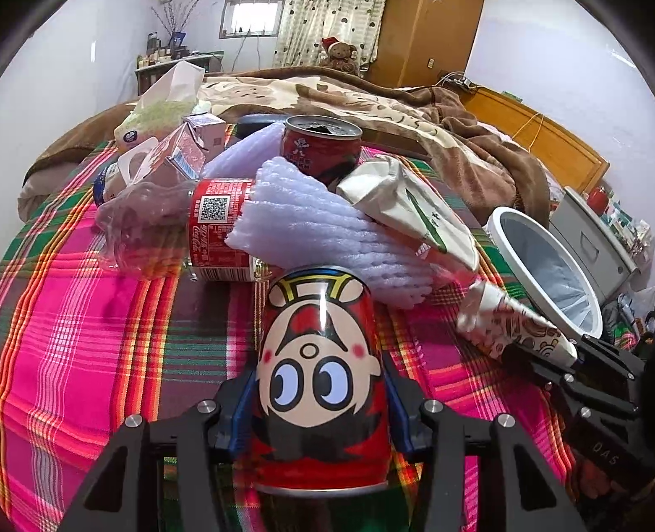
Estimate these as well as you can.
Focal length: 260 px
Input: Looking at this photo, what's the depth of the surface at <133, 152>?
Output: 145 mm
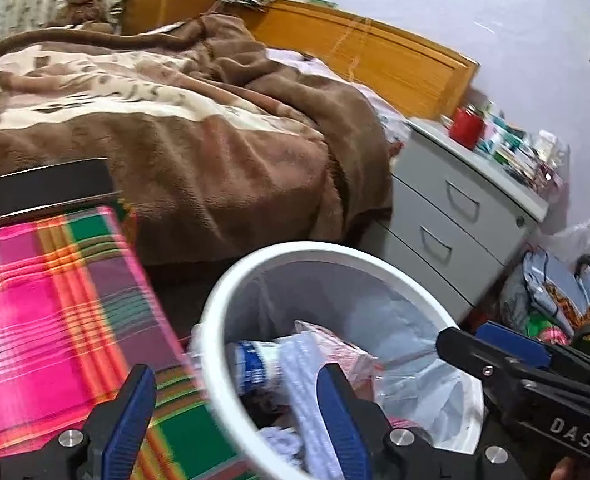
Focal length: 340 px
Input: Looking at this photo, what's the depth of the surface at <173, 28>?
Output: 1264 mm
